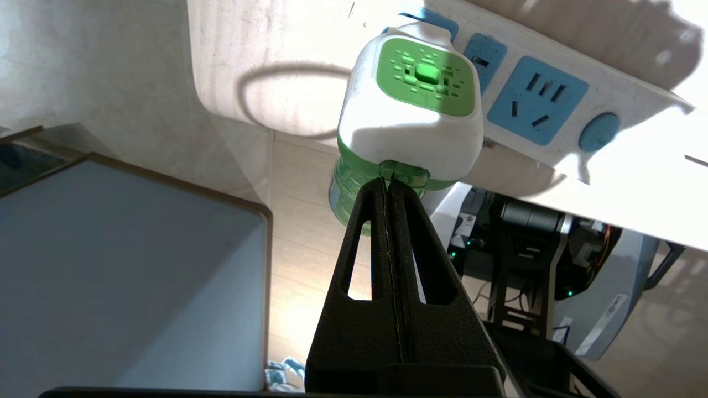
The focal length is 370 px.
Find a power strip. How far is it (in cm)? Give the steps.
Position in the image: (561, 101)
Opposite edges: (501, 143), (548, 39)
Apparent span = √((548 − 501)² + (143 − 39)²) = 114 px
Actual span ≈ 5.8 cm
Depth = focal length × actual span / apparent span = 370 × 5.8 / 114 = 18.8 cm
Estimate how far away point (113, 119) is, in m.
1.342
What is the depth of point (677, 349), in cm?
114.5
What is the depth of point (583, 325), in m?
0.875
